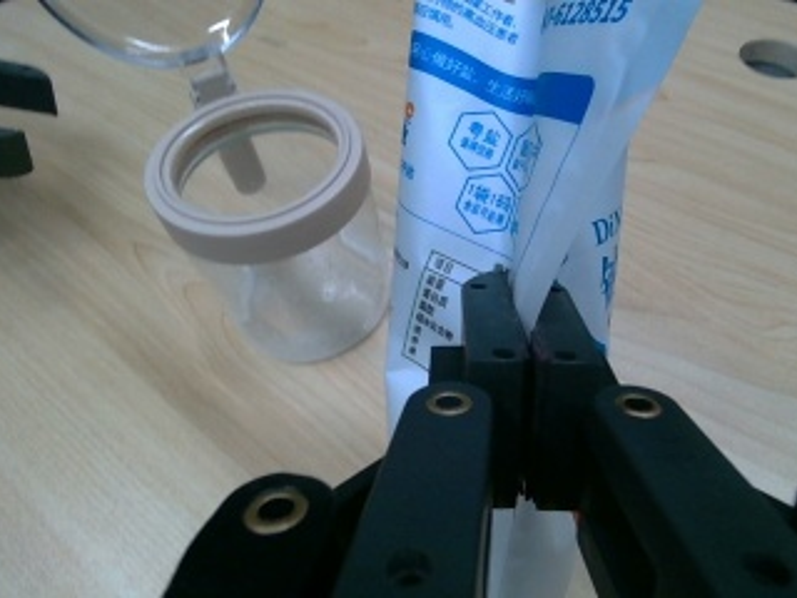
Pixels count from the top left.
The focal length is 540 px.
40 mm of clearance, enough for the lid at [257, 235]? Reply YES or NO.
NO
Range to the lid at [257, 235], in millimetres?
approx. 177 mm
